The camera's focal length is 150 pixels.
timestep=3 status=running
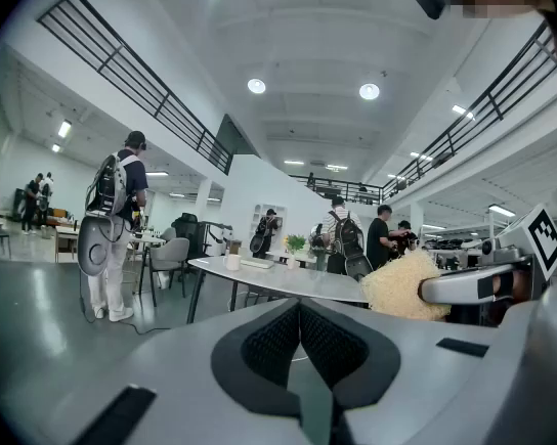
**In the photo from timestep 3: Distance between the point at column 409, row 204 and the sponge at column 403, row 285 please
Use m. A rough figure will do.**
The distance is about 4.5 m.

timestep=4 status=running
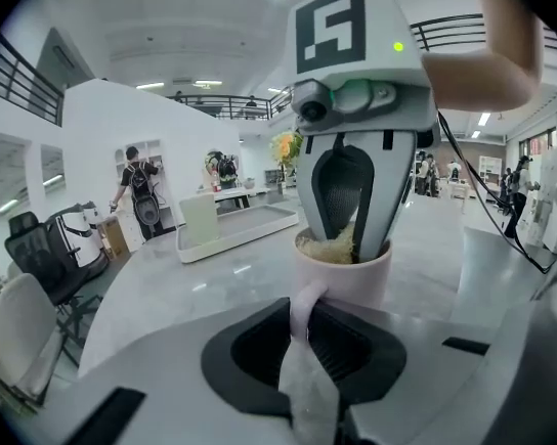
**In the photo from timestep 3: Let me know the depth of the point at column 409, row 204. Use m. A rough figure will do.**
It's about 3.2 m away.

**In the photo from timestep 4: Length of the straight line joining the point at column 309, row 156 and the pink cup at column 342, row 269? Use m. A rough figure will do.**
They're about 0.1 m apart.

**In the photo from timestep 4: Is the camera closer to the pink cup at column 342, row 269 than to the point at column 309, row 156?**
yes

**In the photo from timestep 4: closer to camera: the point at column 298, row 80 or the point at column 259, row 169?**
The point at column 298, row 80 is the nearer one.

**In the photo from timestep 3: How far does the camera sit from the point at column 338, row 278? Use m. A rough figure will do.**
Its depth is about 1.1 m.

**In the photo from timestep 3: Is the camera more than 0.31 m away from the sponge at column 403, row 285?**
no

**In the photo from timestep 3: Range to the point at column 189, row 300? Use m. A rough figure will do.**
It's 1.8 m away.

